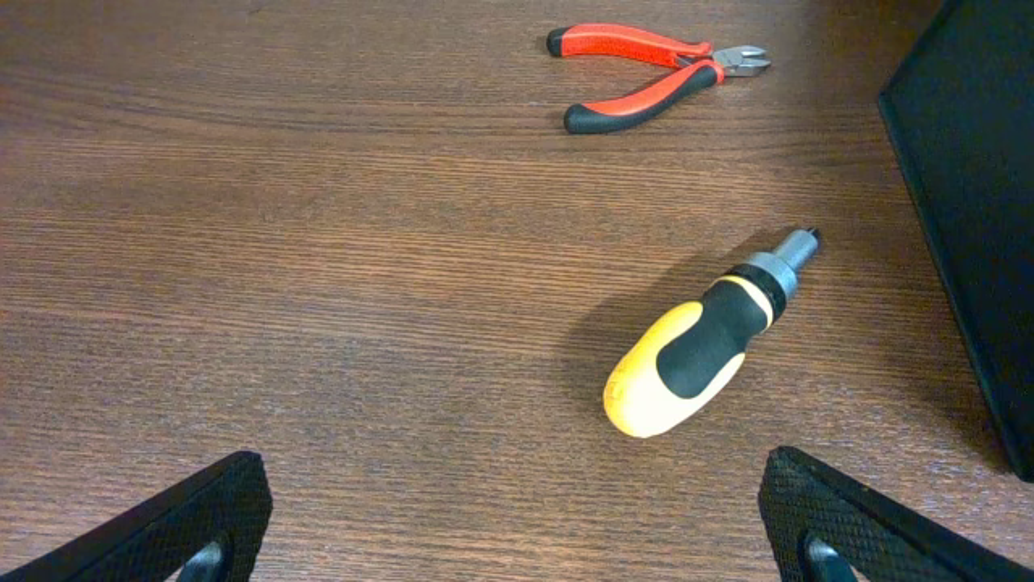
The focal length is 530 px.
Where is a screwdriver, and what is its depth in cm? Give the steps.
Position in the image: (684, 361)
Endpoints: (691, 302), (744, 356)
Span in the image = sqrt((744 - 691)**2 + (356 - 302)**2) = 76 px
Actual span ~ 2.4 cm
Distance from the camera = focal length * actual span / span in the image = 530 * 2.4 / 76 = 16.7 cm
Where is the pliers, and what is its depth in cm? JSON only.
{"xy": [705, 65], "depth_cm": 25.2}
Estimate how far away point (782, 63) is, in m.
0.269
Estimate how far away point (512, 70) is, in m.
0.273
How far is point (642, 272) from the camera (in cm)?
21.4
